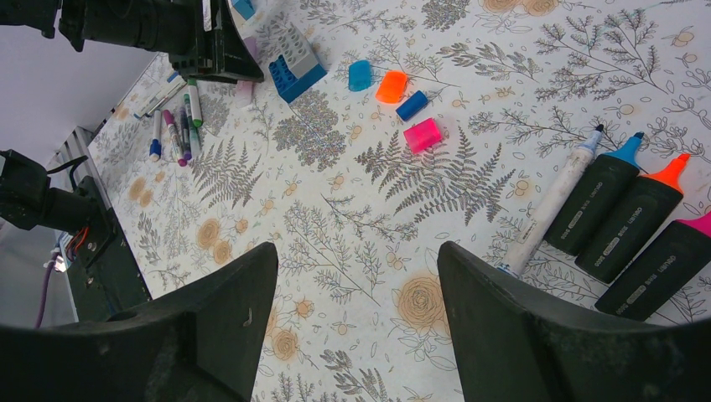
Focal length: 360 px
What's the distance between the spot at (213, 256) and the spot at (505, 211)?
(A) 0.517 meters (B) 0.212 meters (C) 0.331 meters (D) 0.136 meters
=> (C) 0.331 meters
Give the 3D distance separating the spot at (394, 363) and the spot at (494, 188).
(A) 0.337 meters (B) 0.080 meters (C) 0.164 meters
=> (C) 0.164 meters
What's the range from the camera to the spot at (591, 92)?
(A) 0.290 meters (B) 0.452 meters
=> (A) 0.290 meters
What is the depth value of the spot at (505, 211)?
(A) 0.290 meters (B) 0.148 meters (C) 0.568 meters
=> (A) 0.290 meters
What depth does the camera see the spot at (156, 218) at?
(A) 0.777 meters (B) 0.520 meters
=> (B) 0.520 meters
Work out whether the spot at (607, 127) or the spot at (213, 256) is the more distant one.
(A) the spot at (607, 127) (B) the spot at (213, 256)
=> (B) the spot at (213, 256)
